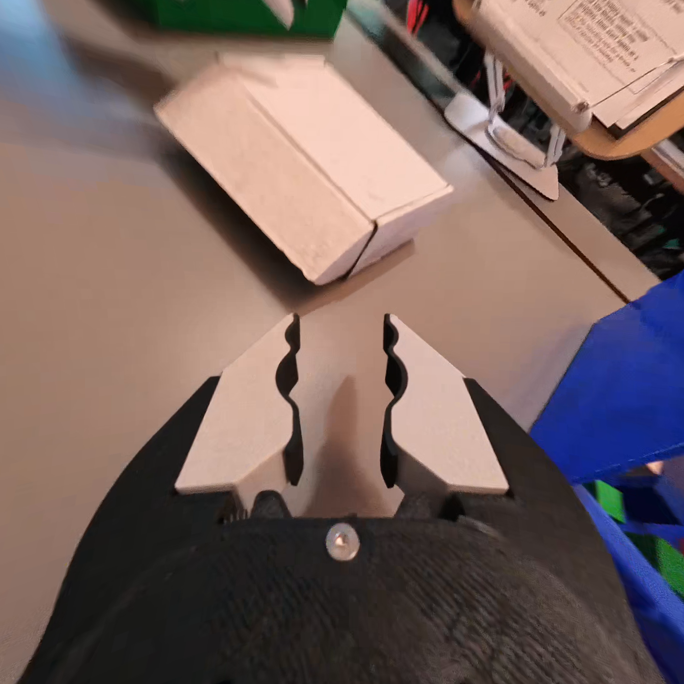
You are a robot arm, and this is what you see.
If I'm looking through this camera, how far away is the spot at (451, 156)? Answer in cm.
Depth: 39 cm.
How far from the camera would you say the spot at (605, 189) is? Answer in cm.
About 294 cm.
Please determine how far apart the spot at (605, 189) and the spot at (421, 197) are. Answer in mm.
They're about 4081 mm apart.
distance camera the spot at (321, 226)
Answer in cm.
It's 17 cm away.
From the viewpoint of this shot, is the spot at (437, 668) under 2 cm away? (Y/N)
N
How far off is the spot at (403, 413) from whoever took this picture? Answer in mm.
It's about 79 mm away.
